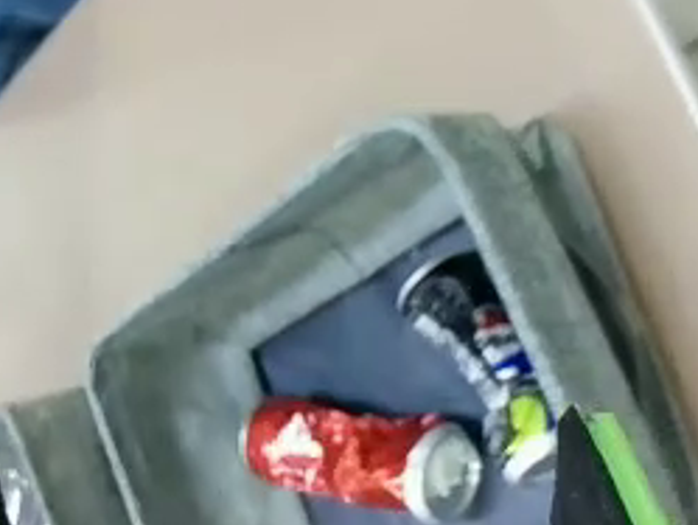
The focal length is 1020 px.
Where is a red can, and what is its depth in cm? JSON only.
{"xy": [416, 464], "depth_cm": 48.5}
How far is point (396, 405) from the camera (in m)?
0.538
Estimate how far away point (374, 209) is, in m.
0.504
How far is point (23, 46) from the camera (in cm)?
100.7
